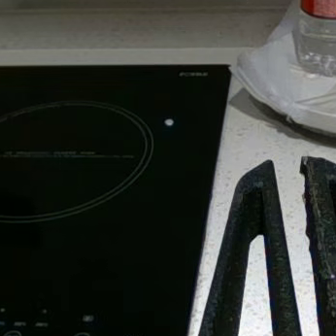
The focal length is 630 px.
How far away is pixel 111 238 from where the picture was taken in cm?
49.0

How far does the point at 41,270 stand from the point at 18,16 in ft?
1.354

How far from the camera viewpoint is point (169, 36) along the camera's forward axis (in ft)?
2.437

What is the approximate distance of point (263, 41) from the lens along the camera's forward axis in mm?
720

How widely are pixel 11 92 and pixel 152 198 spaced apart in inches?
10.09

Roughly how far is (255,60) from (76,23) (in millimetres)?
252

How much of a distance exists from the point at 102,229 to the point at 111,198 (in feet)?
0.122

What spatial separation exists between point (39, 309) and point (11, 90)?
1.066 feet

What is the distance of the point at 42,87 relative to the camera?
696 millimetres

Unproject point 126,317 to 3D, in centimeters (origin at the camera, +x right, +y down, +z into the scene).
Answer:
(-2.7, 10.0, 42.3)

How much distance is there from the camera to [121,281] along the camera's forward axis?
1.480 ft

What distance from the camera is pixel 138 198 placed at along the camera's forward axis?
0.525 metres

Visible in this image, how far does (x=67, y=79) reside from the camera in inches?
27.83

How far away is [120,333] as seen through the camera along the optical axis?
41.2cm

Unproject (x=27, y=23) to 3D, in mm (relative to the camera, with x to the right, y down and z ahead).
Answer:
(-163, -170, 780)

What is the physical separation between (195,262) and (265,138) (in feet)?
0.571

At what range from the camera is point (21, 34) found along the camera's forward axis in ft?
2.563

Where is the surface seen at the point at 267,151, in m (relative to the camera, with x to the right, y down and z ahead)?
(0.091, -0.015, 0.563)
